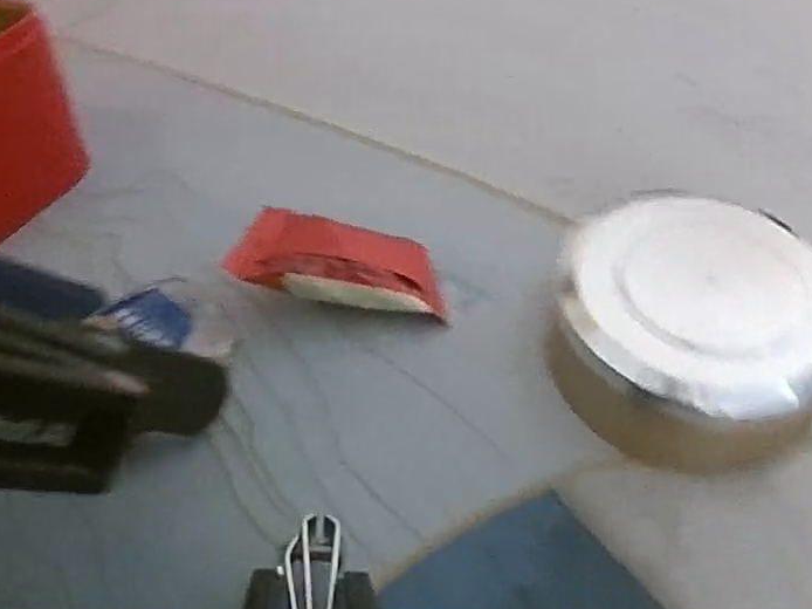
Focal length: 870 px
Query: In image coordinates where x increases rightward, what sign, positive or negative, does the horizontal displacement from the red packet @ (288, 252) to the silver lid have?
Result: positive
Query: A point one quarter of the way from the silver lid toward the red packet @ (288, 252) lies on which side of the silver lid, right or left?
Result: left
